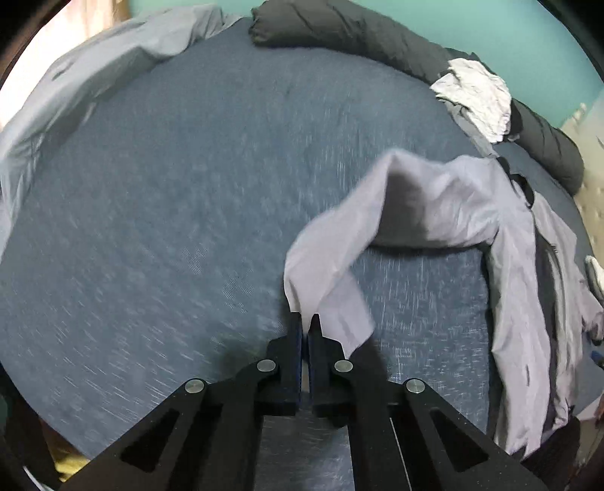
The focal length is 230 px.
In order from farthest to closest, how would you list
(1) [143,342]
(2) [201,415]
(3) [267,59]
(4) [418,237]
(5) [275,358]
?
(3) [267,59] > (4) [418,237] > (1) [143,342] > (5) [275,358] > (2) [201,415]

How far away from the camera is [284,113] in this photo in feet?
1.087

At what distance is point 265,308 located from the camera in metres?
0.208

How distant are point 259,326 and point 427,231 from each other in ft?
0.657

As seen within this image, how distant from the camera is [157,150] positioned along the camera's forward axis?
262mm

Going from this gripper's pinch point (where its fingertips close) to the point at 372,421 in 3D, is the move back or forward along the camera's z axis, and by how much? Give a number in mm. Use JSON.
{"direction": "back", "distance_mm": 72}

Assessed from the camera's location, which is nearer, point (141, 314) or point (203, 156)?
point (141, 314)

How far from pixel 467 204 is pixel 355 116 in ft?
0.810

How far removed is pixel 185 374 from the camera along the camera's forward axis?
17.4 cm

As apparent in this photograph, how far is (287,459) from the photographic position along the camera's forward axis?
157 millimetres

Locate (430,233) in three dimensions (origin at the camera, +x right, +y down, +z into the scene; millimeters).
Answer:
(144, -29, 234)

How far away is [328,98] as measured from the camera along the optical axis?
0.374m

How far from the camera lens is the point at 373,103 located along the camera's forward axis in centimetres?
39.5

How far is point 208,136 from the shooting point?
0.947ft

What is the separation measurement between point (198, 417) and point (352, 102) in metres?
0.498

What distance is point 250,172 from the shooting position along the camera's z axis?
0.268 meters

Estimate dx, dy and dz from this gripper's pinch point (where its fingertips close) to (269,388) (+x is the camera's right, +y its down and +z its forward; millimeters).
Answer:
(-12, 14, -51)

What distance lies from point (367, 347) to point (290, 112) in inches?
14.11

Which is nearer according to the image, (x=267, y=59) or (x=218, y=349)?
(x=218, y=349)

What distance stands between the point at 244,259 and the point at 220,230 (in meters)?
0.042

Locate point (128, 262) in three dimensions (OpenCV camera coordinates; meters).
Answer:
(-0.182, 0.003, 0.201)

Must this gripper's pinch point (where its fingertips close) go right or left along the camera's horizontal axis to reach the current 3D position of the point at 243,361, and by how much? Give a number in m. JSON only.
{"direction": "left", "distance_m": 0.050}

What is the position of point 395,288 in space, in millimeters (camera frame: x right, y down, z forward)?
(100, 30, 234)

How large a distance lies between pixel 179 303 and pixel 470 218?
1.164 ft

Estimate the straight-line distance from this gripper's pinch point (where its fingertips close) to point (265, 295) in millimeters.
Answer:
88

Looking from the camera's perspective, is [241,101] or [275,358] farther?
[241,101]

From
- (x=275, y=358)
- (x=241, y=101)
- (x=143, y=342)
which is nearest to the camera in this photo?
(x=275, y=358)
